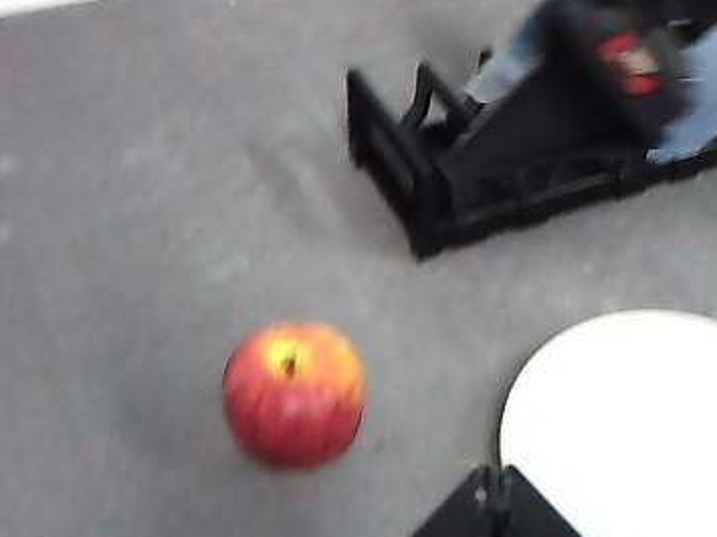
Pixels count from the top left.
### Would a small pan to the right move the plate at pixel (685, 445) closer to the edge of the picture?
no

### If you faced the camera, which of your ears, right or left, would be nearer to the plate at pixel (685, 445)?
left

